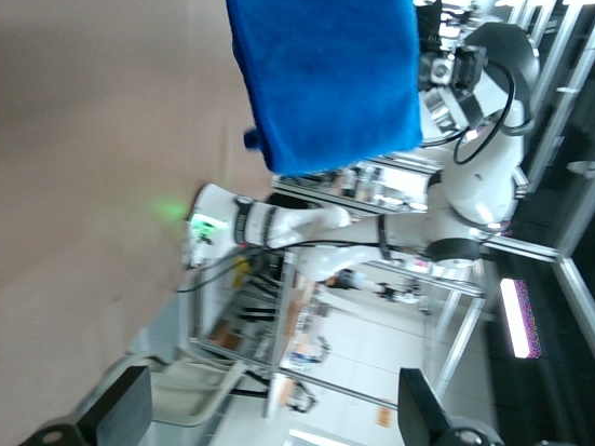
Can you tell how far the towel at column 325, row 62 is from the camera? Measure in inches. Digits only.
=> 9.1
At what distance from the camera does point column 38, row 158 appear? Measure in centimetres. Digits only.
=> 57.2
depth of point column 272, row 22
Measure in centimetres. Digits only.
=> 22.1
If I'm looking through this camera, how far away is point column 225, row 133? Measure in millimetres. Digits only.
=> 1157
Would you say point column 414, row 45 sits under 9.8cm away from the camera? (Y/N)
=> N
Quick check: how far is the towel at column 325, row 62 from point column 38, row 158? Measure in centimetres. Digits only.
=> 50.2
